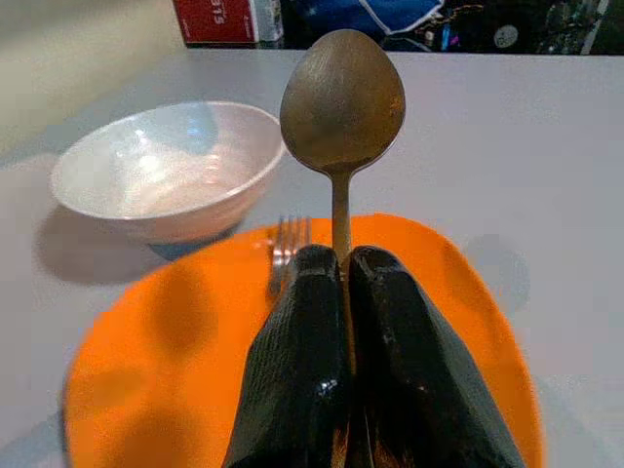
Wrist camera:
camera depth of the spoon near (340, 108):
5.0 inches.
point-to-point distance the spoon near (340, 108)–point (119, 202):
8.9 inches.
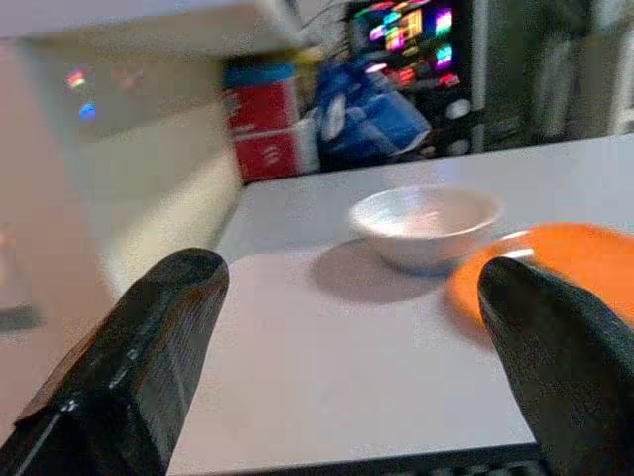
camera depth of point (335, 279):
18.2 inches.
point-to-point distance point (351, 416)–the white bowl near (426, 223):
11.1 inches.
